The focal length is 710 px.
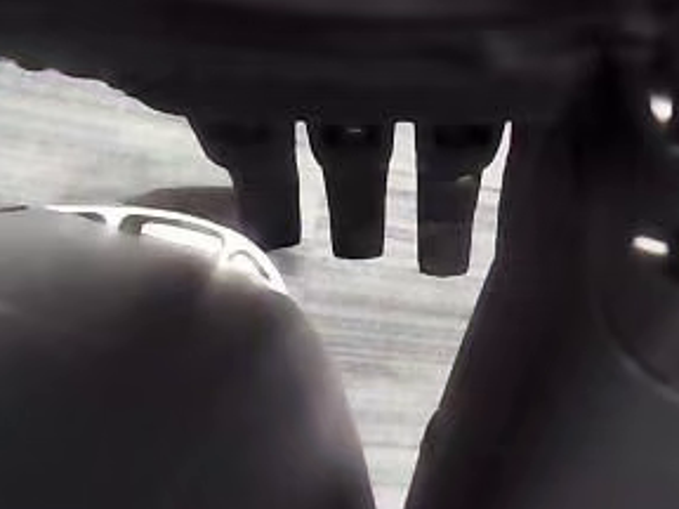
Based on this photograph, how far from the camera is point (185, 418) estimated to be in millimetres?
109

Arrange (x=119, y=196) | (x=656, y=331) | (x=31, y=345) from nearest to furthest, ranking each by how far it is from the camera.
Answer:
(x=656, y=331) → (x=31, y=345) → (x=119, y=196)

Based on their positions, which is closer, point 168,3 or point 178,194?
point 168,3

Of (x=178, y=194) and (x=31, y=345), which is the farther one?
(x=178, y=194)

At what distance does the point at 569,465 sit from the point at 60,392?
8.1 cm

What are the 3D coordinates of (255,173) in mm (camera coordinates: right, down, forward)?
(-13, -13, 120)

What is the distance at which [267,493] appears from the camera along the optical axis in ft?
0.324

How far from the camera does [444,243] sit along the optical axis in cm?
15.1

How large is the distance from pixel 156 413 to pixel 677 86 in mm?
87

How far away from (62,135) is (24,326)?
50.8cm

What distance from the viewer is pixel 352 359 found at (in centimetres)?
66.9

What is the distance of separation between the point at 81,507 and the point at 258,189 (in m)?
0.056

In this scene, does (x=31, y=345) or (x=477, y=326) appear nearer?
(x=477, y=326)

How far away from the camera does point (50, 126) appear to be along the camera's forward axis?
0.593 metres

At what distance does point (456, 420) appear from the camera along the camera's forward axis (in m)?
0.069

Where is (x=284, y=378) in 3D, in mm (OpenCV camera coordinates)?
(-10, 23, 134)

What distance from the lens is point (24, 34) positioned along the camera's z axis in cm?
6.5

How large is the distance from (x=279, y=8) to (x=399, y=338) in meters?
0.630

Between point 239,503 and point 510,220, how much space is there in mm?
56

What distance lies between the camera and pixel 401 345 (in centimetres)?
67.6

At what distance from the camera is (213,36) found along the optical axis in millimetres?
59

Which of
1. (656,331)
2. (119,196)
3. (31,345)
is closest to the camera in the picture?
(656,331)

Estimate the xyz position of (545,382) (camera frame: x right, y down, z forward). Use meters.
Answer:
(0.017, 0.011, 0.057)
